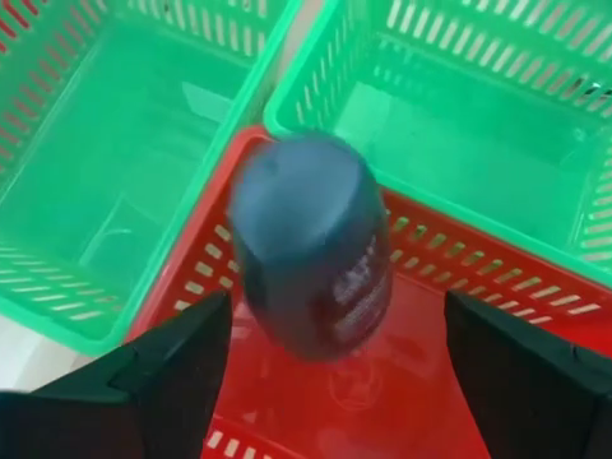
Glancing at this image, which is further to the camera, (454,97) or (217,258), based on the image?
(454,97)

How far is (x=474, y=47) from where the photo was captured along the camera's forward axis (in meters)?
0.197

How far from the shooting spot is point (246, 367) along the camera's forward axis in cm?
17.4

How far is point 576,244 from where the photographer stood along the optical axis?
185 millimetres

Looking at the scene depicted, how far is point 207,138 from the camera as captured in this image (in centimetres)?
19.8

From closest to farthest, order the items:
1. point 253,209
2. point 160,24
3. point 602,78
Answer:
point 253,209 → point 602,78 → point 160,24

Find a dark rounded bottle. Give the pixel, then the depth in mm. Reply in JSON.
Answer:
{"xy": [311, 242], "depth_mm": 72}

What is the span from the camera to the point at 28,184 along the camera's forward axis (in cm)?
19.0

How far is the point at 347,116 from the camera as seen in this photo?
0.202 m

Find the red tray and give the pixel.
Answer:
(445, 371)

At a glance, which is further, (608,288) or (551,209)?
(551,209)

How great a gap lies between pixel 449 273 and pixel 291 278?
0.109 meters

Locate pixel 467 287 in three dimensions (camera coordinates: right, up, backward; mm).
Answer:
(66, -24, -169)

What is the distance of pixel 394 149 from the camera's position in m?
0.200

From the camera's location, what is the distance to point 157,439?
2.48 inches

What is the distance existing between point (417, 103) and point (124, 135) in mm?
144

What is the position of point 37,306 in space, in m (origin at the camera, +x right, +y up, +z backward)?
(-0.089, -0.026, -0.135)

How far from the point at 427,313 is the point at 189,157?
0.429 ft

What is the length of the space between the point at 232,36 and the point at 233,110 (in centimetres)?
7.9
